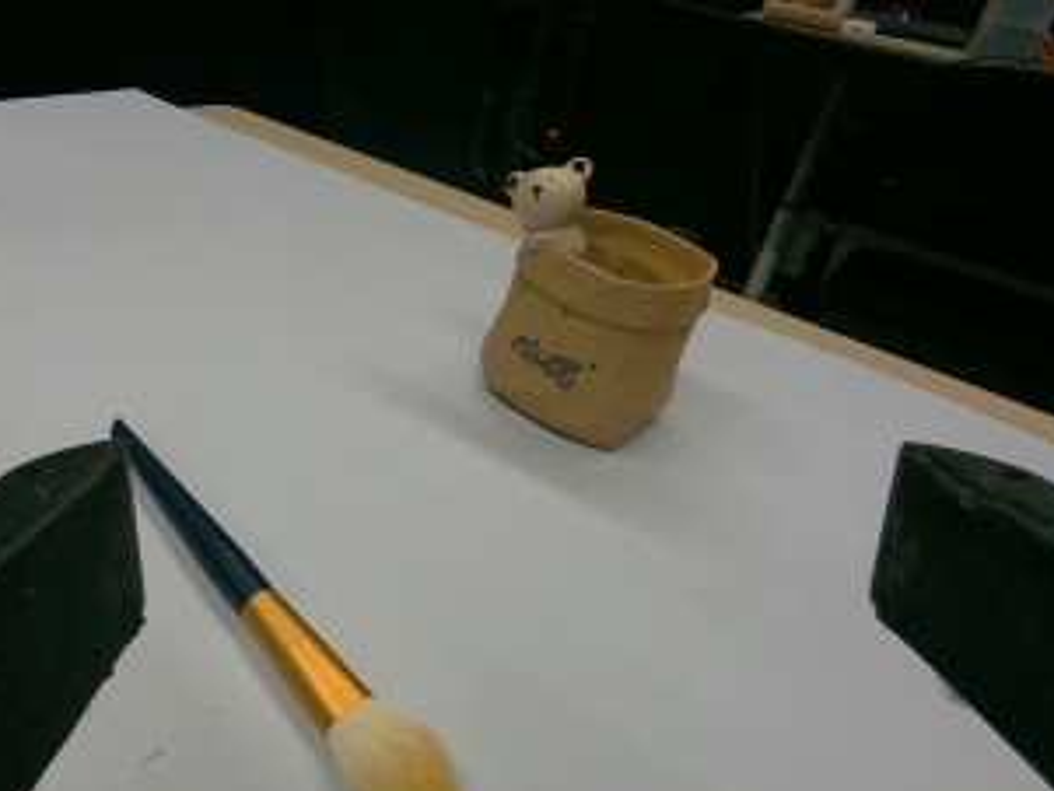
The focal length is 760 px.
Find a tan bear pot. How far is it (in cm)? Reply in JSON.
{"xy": [597, 327], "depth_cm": 29.1}
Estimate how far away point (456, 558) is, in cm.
25.8
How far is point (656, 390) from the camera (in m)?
0.311
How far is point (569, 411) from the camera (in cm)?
31.3
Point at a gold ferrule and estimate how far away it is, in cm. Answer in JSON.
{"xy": [299, 652], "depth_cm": 20.5}
